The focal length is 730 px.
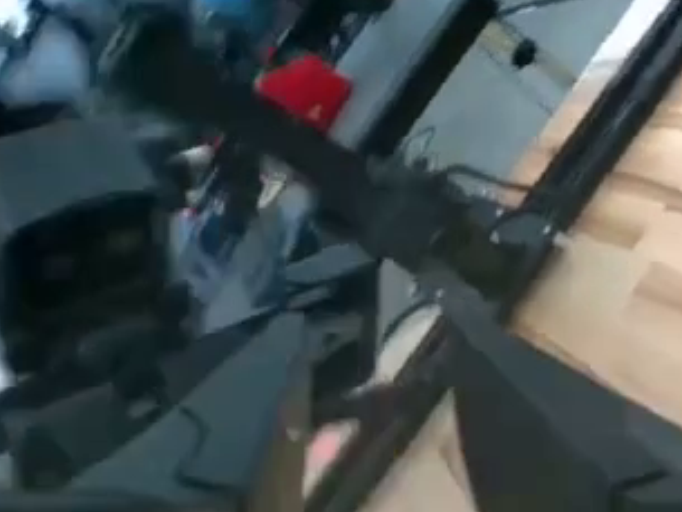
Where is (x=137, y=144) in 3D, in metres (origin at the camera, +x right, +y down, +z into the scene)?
(-0.060, -0.033, 0.209)

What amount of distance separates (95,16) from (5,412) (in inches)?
14.27

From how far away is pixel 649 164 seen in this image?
624mm

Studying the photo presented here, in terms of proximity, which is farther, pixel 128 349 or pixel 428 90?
pixel 428 90

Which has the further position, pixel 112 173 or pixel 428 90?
pixel 428 90

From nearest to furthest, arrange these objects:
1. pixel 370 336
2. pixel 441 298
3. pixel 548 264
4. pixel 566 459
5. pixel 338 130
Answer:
pixel 566 459, pixel 370 336, pixel 548 264, pixel 441 298, pixel 338 130

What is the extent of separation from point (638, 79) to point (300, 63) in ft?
2.16

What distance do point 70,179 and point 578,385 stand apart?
0.16m

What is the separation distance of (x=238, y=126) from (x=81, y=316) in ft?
1.24

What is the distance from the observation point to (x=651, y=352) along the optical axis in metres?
0.50

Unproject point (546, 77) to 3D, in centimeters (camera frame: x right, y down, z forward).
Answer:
(39.8, -34.8, 140.0)

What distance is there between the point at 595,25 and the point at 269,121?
2831 mm

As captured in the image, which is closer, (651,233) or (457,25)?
(651,233)

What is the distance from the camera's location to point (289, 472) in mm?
82

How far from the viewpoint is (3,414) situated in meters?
0.19

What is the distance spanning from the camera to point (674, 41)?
0.68m

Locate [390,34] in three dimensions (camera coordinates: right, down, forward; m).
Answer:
(0.081, -0.369, 1.192)

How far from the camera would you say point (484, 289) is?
0.68 meters

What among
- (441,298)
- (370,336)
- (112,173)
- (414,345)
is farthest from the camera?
(414,345)

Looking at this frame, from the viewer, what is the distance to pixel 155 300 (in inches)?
8.98

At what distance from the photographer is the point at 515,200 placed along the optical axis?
2.429ft

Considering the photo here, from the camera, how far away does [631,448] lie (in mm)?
67

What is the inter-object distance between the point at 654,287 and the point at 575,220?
152 mm
